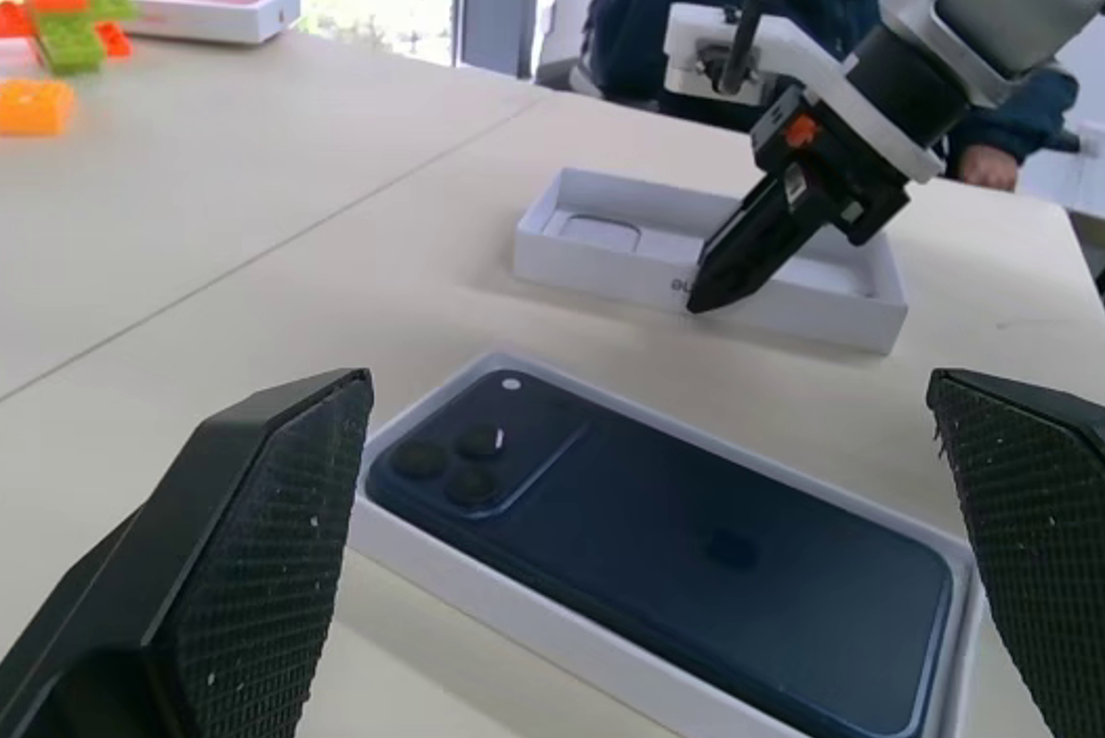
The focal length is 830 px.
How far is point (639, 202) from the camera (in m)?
0.44
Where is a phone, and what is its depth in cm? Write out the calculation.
Position in the image: (780, 598)
Edges: (425, 419), (934, 674)
Size in the image = √((934 − 425)² + (674 − 419)²) = 569 px
Physical size ≈ 15.5 cm
Depth = focal length × physical size / size in the image = 830 × 15.5 / 569 = 22.6 cm
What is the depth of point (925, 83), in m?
0.29
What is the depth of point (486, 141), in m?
0.54
